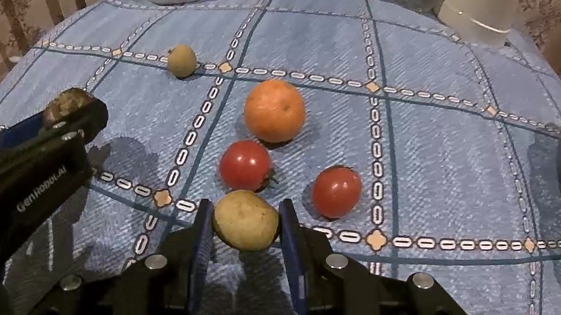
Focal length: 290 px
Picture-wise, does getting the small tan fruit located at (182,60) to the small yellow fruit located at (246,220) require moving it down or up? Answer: Down
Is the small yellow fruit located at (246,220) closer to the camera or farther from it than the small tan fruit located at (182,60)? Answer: Closer
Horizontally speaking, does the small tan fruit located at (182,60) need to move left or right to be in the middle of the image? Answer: Right
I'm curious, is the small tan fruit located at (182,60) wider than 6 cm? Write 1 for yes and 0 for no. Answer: 0
